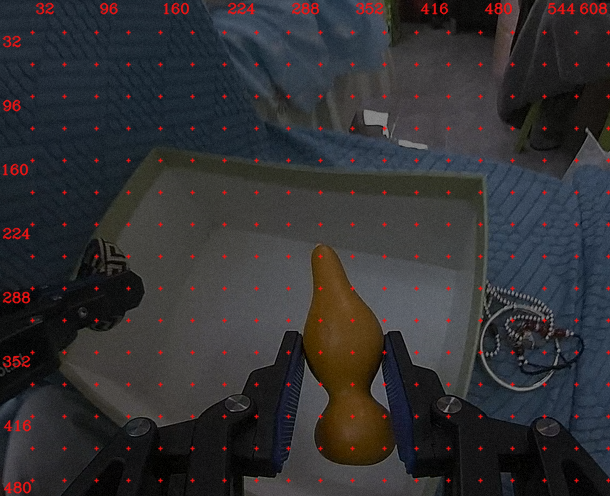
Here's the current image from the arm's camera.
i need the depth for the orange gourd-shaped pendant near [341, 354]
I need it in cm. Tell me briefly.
It's 10.3 cm away.
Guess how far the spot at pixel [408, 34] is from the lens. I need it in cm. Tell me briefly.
123.4 cm, roughly.
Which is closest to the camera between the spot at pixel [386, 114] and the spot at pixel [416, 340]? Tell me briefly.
Looks like the spot at pixel [416, 340].
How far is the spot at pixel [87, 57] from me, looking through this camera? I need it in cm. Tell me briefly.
About 17.8 cm from the camera.
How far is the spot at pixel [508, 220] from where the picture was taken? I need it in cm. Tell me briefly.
Maybe 25.0 cm.
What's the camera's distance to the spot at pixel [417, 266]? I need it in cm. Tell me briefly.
About 24.7 cm from the camera.
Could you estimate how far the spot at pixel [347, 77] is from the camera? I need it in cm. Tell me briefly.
66.3 cm or so.
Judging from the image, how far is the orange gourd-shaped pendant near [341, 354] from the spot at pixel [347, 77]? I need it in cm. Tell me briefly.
I get 69.9 cm.
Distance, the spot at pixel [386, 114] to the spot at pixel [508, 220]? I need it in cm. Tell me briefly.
approx 84.1 cm
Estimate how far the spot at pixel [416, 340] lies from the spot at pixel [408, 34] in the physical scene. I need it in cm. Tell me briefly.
149.9 cm
